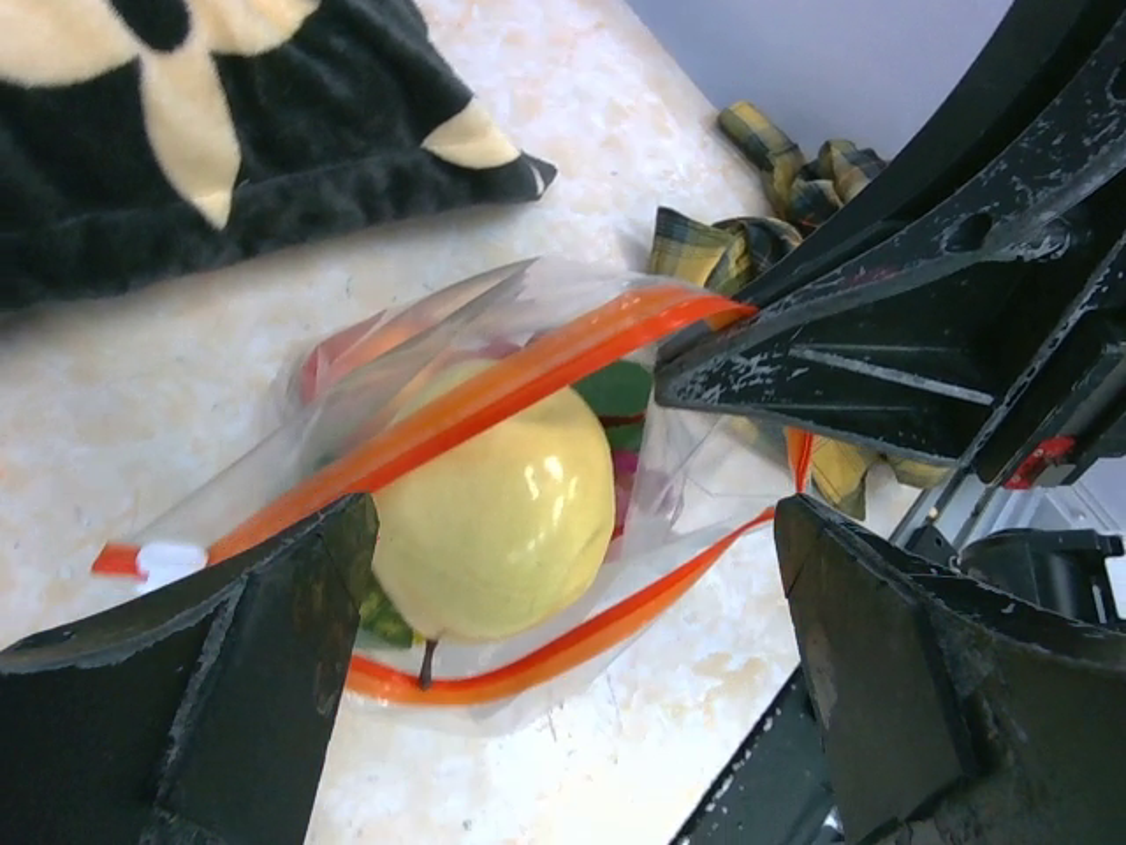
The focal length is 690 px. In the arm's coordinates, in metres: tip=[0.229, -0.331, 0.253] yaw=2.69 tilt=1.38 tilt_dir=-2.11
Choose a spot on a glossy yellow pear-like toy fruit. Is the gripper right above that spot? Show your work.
Glossy yellow pear-like toy fruit: at (495, 532)
Spot straight below the gripper: (515, 562)
Gap right in the picture ~ -0.007 m
Gap up in the picture ~ 0.007 m
Picture right, in the arm's axes = (cos(yaw), sin(yaw)) = (cos(2.69), sin(2.69)) = (-0.900, 0.436)
Picture up, in the arm's axes = (-sin(yaw), cos(yaw)) = (-0.436, -0.900)
Move = gap right * picture right + gap up * picture up = -0.007 * (-0.900, 0.436) + 0.007 * (-0.436, -0.900) = (0.003, -0.009) m
Target = tip + move = (0.229, -0.331) + (0.003, -0.009) = (0.232, -0.340) m
Length of the move = sqrt(0.003**2 + (-0.009)**2) = 0.009 m
Lined up (within 0.02 m)? 0.009 < 0.02, so yes
